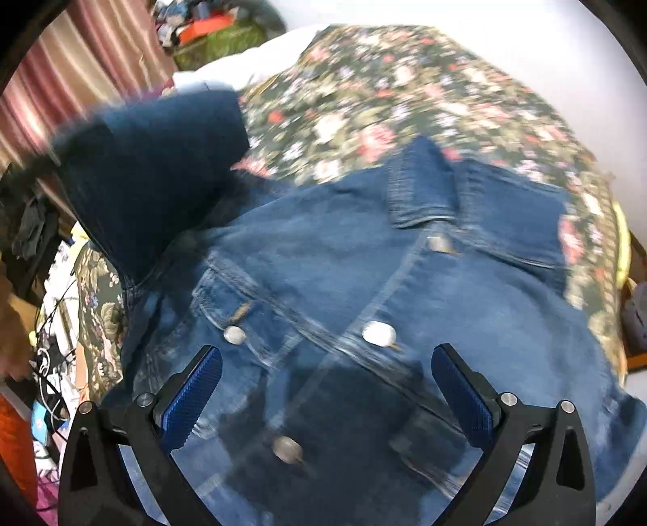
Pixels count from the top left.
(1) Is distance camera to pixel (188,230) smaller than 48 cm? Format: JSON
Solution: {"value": true}
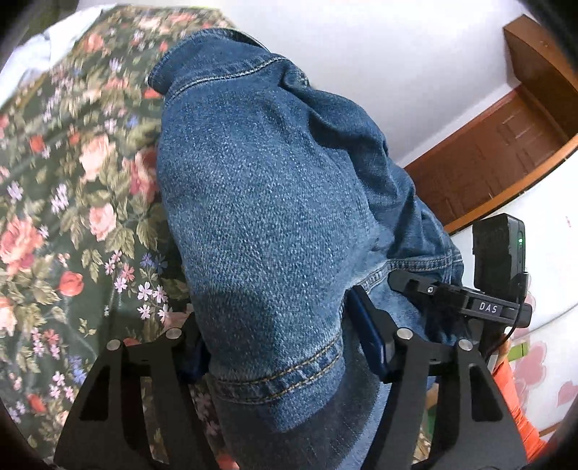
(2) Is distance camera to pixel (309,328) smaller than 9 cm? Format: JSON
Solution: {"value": true}
